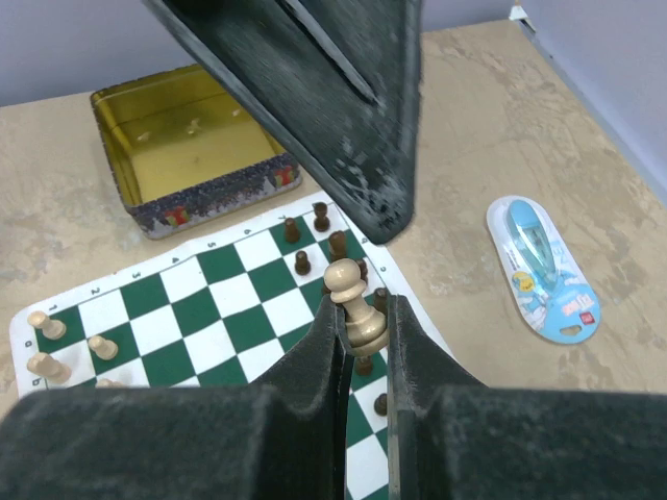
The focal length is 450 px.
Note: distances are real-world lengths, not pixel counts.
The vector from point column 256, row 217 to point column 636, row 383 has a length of 0.390 m.
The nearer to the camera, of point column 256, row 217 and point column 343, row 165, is point column 343, row 165.
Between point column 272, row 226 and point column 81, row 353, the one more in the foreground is point column 81, row 353.
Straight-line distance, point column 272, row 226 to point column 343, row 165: 0.357 m.
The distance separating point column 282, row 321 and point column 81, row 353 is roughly 0.172 m.
